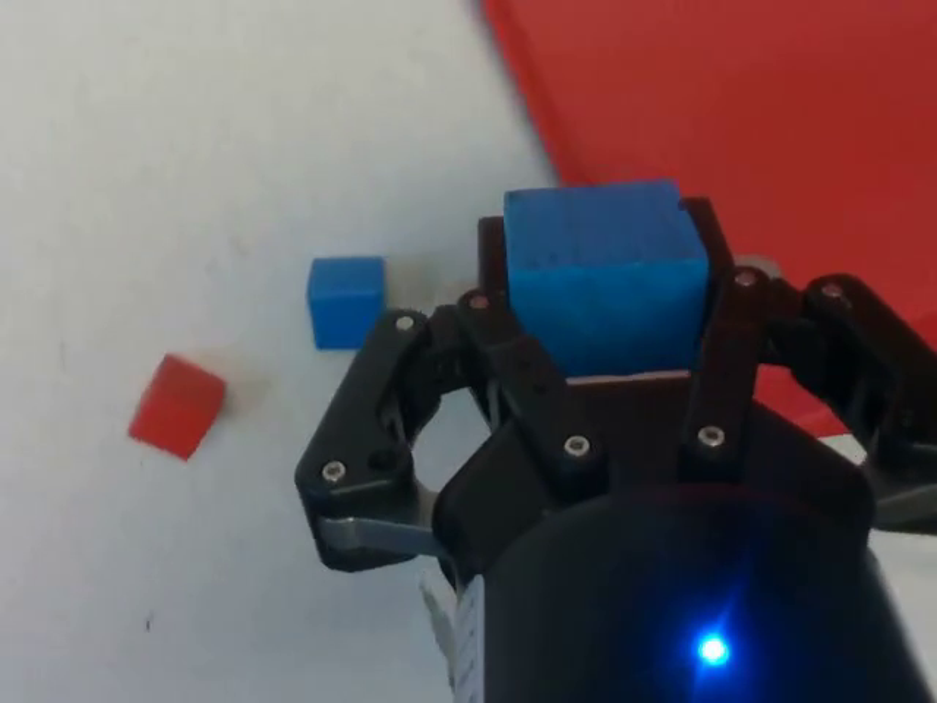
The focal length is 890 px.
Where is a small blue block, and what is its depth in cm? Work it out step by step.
Location: (346, 286)
Edge pixels: (346, 258), (346, 349)
Span in pixels = 349 - 258 = 91 px
Actual span ~ 3.9 cm
Depth = focal length * actual span / span in pixels = 890 * 3.9 / 91 = 38.1 cm
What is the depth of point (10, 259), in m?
0.373
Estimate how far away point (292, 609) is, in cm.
49.9
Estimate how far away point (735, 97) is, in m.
0.347
